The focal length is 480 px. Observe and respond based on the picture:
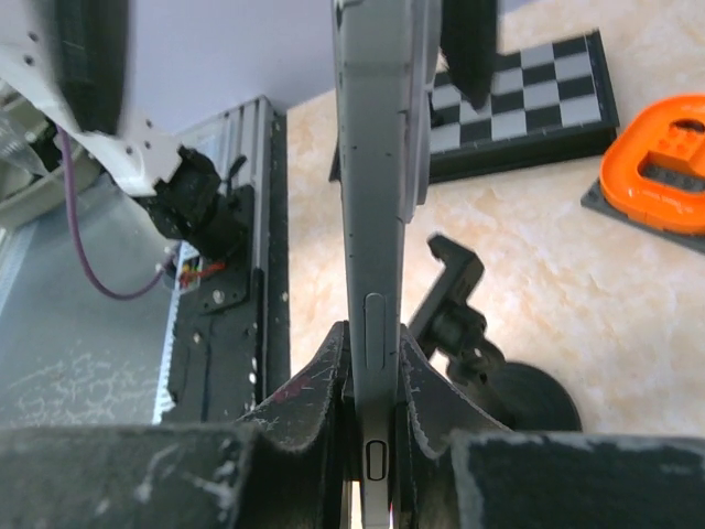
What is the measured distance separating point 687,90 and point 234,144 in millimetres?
612

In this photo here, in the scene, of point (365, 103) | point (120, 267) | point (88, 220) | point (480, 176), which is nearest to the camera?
point (365, 103)

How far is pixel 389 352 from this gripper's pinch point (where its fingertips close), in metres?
0.06

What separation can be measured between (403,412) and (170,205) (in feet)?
1.60

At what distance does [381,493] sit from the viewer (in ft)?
0.35

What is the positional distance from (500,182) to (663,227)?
171mm

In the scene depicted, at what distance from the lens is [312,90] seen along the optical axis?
0.81m

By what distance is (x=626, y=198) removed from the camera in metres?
0.41

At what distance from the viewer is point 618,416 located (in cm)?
34.3

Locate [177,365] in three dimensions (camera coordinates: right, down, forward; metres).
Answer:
(-0.199, 0.116, 0.559)

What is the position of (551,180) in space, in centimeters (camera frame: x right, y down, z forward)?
(20.8, -8.8, 48.3)

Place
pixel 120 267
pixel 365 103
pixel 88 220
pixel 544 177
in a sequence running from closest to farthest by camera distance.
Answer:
pixel 365 103
pixel 544 177
pixel 120 267
pixel 88 220

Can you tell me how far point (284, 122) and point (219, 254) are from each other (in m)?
0.27

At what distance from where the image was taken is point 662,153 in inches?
16.15

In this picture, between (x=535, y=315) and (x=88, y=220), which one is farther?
(x=88, y=220)

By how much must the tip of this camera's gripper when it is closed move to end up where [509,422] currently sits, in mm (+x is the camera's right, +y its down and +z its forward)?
(112, 98, 203)

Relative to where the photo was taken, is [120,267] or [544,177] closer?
[544,177]

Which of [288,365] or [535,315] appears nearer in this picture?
[535,315]

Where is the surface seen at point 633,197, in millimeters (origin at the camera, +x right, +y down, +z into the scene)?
(250, -59, 403)

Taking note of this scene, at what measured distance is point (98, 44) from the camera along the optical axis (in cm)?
9.4

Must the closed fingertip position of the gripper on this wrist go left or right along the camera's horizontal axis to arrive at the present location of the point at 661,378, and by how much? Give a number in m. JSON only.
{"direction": "right", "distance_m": 0.228}

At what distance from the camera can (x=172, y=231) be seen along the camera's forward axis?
1.813 feet

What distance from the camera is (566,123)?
46.4 cm

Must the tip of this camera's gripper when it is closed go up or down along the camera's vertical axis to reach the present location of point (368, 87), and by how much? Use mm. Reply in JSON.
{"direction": "up", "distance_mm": 44}

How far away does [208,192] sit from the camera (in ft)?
1.80

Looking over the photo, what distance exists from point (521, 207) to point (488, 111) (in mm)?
120

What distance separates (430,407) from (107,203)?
2.875 ft
